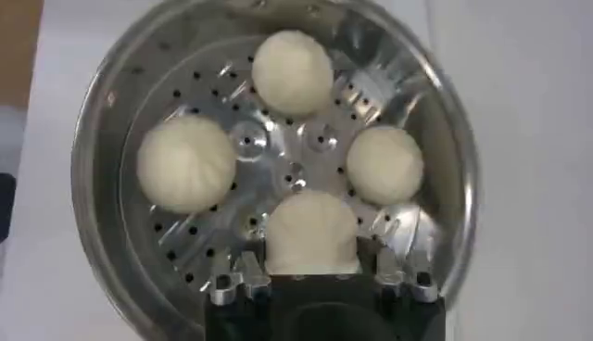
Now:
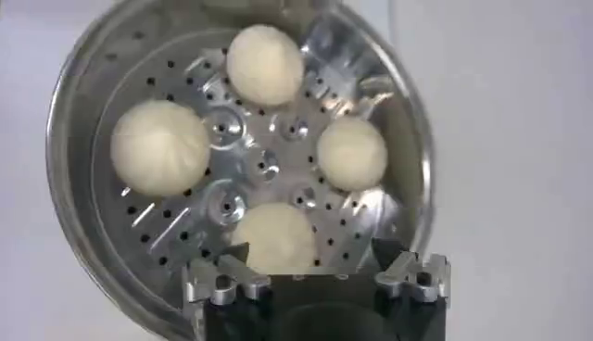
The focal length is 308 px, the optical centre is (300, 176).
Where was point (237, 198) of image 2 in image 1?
[264, 214]
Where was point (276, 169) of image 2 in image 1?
[303, 182]
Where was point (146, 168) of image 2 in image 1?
[171, 185]
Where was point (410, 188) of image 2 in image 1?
[450, 202]
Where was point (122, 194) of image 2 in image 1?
[150, 211]
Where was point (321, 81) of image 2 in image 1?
[352, 86]
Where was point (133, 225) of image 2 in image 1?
[160, 242]
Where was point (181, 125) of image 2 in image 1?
[205, 140]
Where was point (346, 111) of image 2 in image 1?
[379, 118]
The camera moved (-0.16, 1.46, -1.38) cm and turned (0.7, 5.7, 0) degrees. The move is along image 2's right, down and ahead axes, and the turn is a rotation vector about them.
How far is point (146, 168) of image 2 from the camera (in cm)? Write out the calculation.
Match in image 1: (171, 185)
Lens distortion: small
Corrected for the turn = (171, 185) rotated by (-0.7, -5.7, 0) degrees = (133, 189)
Shift in y = 189 - 168 = 21 px
Pixels from centre = 189 - 176 = 13 px
Depth = (focal length × move down - pixels from centre × move ahead) / shift = (308 × 1.46 - 13 × (-1.38)) / 21 = (449.68 - (-17.94)) / 21 = 467.62 / 21 = 22.3 cm
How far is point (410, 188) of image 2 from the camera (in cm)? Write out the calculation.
Match in image 1: (450, 202)
Lens distortion: small
Corrected for the turn = (450, 202) rotated by (-0.7, -5.7, 0) degrees = (414, 205)
Shift in y = 205 - 188 = 17 px
Pixels from centre = 205 - 176 = 29 px
Depth = (focal length × move down - pixels from centre × move ahead) / shift = (308 × 1.46 - 29 × (-1.38)) / 17 = (449.68 - (-40.02)) / 17 = 489.7 / 17 = 28.8 cm
